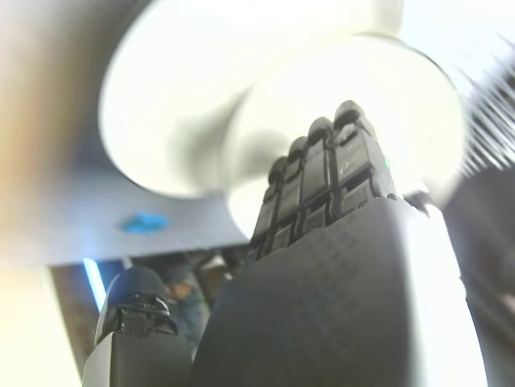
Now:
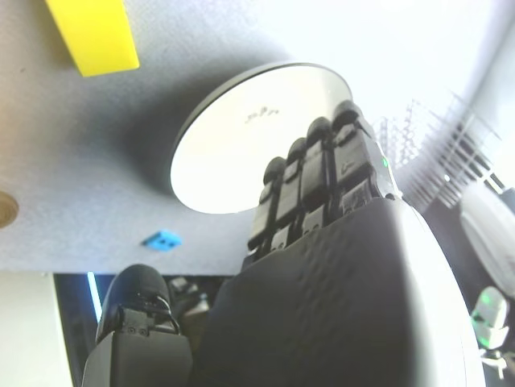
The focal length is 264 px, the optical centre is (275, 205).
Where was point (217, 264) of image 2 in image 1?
[221, 236]
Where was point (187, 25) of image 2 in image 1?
out of view
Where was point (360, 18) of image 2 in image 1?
out of view
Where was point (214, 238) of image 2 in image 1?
[211, 212]
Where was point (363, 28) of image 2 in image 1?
out of view
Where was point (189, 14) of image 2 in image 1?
out of view
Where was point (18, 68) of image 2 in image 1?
out of view
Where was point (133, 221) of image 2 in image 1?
[96, 206]
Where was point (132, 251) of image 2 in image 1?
[109, 238]
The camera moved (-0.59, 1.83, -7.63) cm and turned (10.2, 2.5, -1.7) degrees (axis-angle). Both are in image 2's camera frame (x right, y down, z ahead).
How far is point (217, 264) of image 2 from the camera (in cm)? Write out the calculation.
In image 1: (221, 236)
Lens distortion: small
With the camera's turn undone = (221, 236) rotated by (-10.2, -2.5, 1.7) degrees = (205, 284)
Shift in y = 284 − 264 = 20 px
Pixels from centre = 284 − 205 = 79 px
Depth = (focal length × move down − pixels from centre × move ahead) / shift = (264 × 1.83 − 79 × (-7.63)) / 20 = (483.12 − (-602.77)) / 20 = 1085.89 / 20 = 54.3 cm
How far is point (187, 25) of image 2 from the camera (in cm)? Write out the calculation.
In image 1: out of view, so can't triangulate
Depth by eye ≈ 15.7 cm
